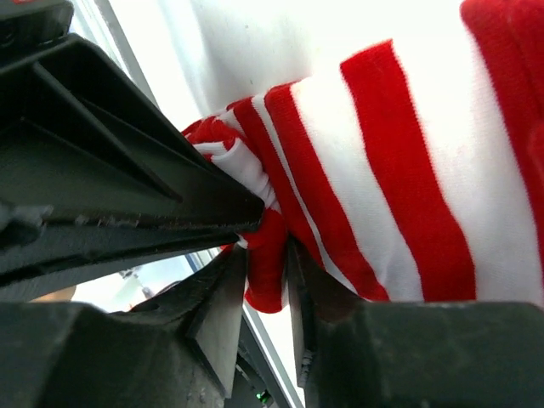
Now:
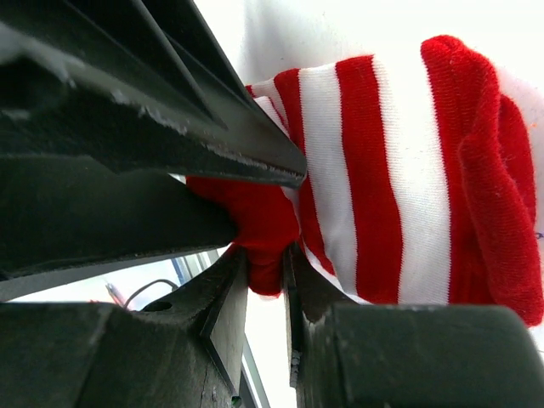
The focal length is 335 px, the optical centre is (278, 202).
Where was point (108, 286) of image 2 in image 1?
[144, 290]
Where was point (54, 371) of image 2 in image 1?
on the gripper
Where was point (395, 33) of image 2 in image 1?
out of view
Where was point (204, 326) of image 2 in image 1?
on the gripper
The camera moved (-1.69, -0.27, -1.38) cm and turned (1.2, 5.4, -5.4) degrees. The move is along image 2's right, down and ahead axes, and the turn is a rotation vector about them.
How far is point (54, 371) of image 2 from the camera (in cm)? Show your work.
Match in image 1: it moves with the camera, so can't triangulate
Depth: about 3.0 cm
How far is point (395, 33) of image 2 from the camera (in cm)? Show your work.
Match in image 1: out of view, so can't triangulate
Depth: about 9.0 cm
